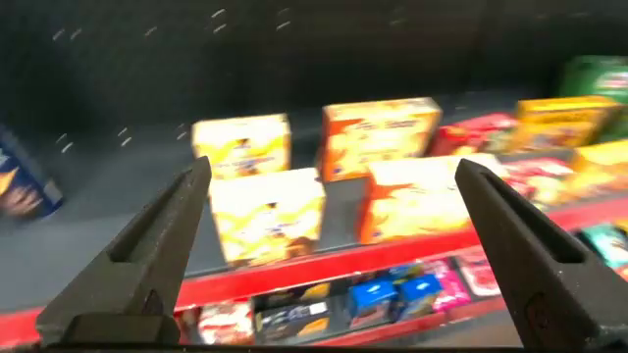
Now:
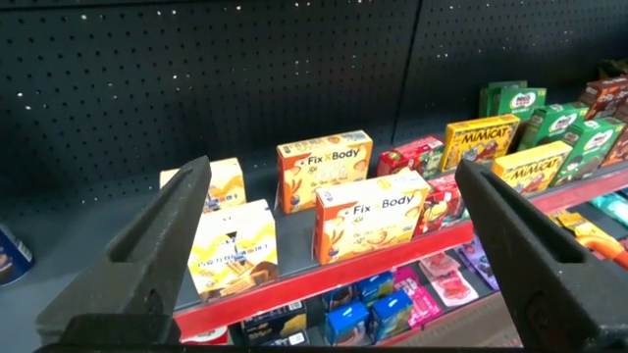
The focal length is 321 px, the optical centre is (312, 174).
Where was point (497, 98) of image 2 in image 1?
[585, 75]
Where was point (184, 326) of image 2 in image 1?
[209, 291]
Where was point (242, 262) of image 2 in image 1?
[279, 234]
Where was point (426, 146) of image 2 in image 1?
[491, 125]
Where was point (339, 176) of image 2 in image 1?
[391, 147]
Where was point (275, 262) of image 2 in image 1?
[313, 237]
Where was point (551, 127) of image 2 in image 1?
out of view
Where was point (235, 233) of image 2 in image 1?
[274, 204]
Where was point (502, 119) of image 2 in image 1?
[589, 101]
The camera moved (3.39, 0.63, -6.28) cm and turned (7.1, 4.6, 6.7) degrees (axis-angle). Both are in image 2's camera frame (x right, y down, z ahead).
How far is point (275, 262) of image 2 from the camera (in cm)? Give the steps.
Same point in image 1: (313, 237)
Lens distortion: small
With the camera's turn undone = (313, 237) rotated by (-7.1, -4.6, -6.7) degrees = (297, 281)
Shift in x = 297 - 275 = 22 px
Pixels from centre = 297 - 312 = -15 px
Depth = (focal length * move right - pixels from centre * move ahead) / shift = (321 * 3.39 - (-15) * (-6.28)) / 22 = (1088.19 - 94.2) / 22 = 993.99 / 22 = 45.2 cm
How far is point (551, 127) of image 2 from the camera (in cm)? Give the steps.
Same point in image 1: out of view, so can't triangulate
Depth ≈ 70.0 cm
